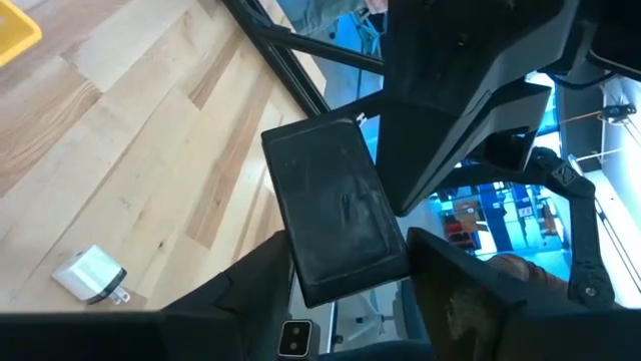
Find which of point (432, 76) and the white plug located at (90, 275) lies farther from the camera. the white plug located at (90, 275)
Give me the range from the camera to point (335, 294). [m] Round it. 0.10 meters
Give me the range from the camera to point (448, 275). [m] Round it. 0.08 meters
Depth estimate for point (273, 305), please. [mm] 79 millimeters
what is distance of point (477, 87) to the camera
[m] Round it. 0.10 meters
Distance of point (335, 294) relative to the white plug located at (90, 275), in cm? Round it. 22 centimeters
